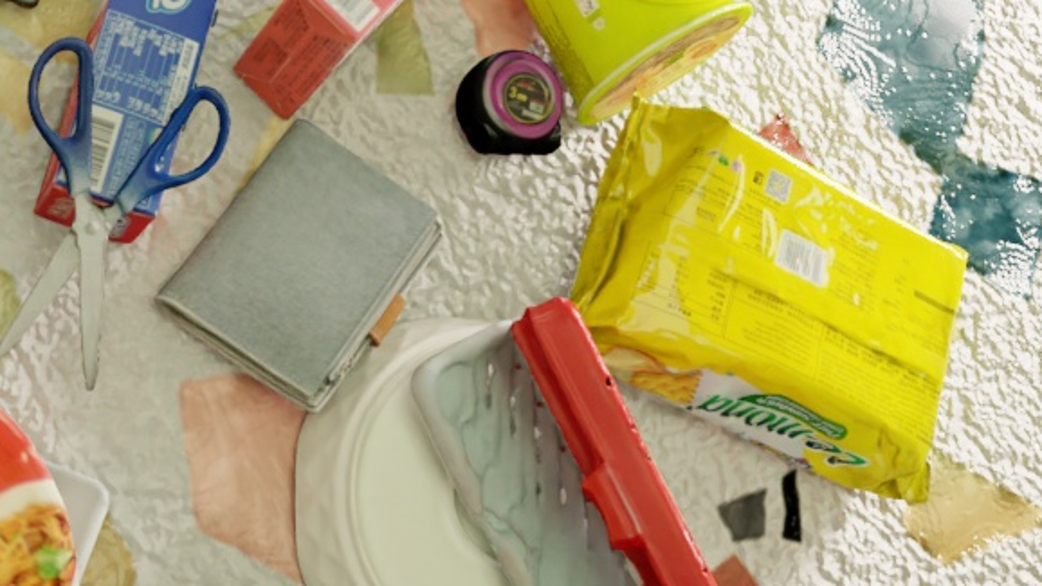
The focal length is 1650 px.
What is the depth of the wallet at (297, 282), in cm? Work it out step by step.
Endpoints: (374, 166), (228, 360)
True size: about 12.5 cm
Size in the image = sqrt((374 - 228)^2 + (360 - 166)^2) = 243 px
Depth = focal length * true size / size in the image = 1650 * 12.5 / 243 = 84.9 cm
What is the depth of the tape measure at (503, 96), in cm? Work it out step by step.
Endpoints: (454, 104), (566, 103)
True size: about 6.2 cm
Size in the image = sqrt((566 - 454)^2 + (104 - 103)^2) = 112 px
Depth = focal length * true size / size in the image = 1650 * 6.2 / 112 = 91.3 cm
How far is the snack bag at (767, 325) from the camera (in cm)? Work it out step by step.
Endpoints: (590, 215), (943, 384)
True size: about 21.7 cm
Size in the image = sqrt((943 - 590)^2 + (384 - 215)^2) = 391 px
Depth = focal length * true size / size in the image = 1650 * 21.7 / 391 = 91.6 cm
